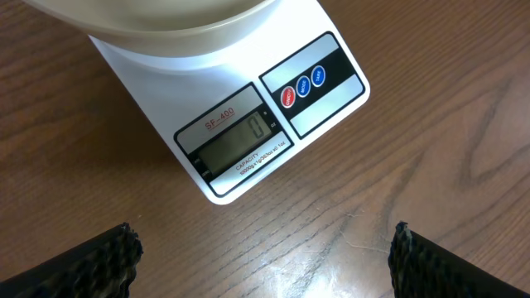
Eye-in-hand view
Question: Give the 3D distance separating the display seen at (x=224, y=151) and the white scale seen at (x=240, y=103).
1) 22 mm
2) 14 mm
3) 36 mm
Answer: 3)

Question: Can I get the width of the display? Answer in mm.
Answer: 19 mm.

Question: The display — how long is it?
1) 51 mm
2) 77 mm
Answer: 1)

